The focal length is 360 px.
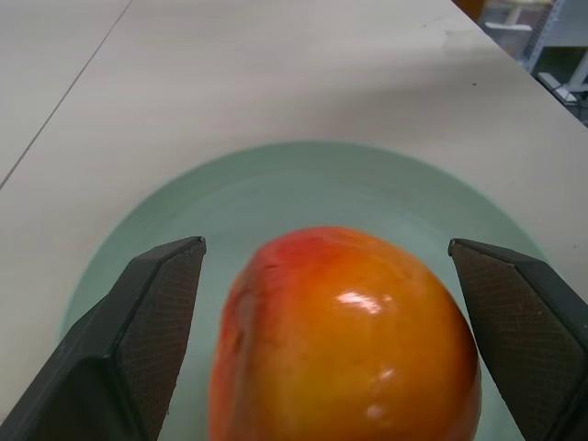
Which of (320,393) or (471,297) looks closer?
(320,393)

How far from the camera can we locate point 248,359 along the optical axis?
2.95 inches

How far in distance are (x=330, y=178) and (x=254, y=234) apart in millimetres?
57

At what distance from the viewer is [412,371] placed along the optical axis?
0.230 feet

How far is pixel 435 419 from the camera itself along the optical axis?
0.230 feet

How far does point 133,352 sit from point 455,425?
0.210ft

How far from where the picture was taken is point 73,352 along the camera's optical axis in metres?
0.06

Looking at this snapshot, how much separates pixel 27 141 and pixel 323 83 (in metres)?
0.23

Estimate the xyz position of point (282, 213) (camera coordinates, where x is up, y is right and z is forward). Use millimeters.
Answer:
(4, -7, 196)

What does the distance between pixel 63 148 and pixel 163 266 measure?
0.762 feet

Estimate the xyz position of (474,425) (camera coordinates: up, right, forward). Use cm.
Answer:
(-4.5, 3.9, 7.8)

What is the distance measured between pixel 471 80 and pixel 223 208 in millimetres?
252

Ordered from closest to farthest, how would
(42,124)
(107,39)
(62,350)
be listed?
(62,350) < (42,124) < (107,39)

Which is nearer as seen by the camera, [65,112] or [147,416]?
[147,416]

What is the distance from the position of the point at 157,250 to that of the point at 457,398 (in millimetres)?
74

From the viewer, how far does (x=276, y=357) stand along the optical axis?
7.2cm

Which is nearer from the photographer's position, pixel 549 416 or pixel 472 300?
pixel 549 416

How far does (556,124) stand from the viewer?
10.41 inches

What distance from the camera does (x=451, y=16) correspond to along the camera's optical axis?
15.99 inches

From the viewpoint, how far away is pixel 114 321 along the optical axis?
0.202 ft

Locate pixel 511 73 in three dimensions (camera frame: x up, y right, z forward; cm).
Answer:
(13.0, 19.1, 31.7)

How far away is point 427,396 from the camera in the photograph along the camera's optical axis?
2.76 inches

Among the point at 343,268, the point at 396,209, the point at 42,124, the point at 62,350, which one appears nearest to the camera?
the point at 62,350
